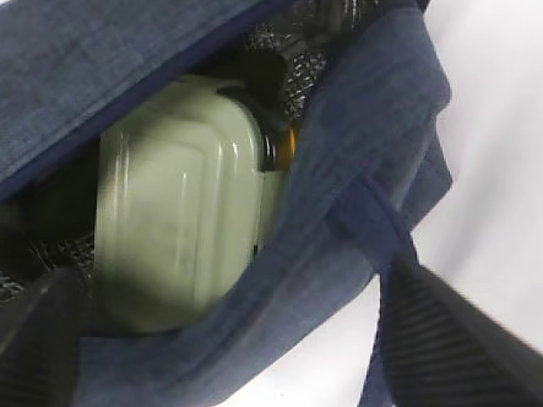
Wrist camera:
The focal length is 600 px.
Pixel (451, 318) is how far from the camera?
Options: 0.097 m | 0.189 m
0.097 m
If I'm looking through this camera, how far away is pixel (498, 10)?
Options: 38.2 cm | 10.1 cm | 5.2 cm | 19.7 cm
38.2 cm
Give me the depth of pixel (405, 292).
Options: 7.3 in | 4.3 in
4.3 in
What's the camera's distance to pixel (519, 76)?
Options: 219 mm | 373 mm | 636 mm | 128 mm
373 mm
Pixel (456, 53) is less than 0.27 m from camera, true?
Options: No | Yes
No
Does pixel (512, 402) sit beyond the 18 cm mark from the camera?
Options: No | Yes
No
